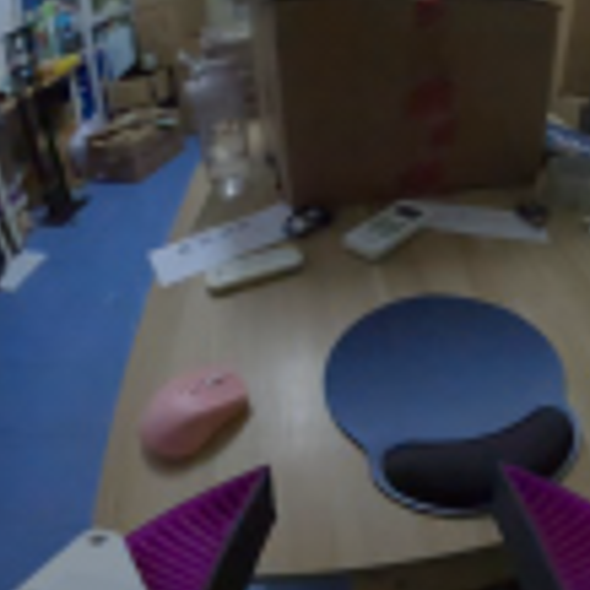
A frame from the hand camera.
Operator: Along the viewing direction, how far away is the surface at <392, 192>? Round it.
Robot: Roughly 27 inches from the viewpoint.
Operator: which one closer to camera, the large cardboard box at <408, 83> or the wooden table at <284, 365>?
Robot: The wooden table, by the look of it.
Operator: Based on this photo, what's the distance between the large cardboard box at <408, 83> and the wooden table at <284, 365>? Round it.
Robot: Close to 16 inches.
Operator: Straight-line distance, the surface at <165, 419> to the surface at <403, 62>? Round it.
Robot: Close to 20 inches.
Operator: how far away is the surface at <121, 332> from the camera in this shot
Round it.
Robot: 66 inches or so.
Operator: What is the true 3D distance from the surface at <278, 213> to the surface at <121, 332>? Round it.
Robot: They're about 47 inches apart.
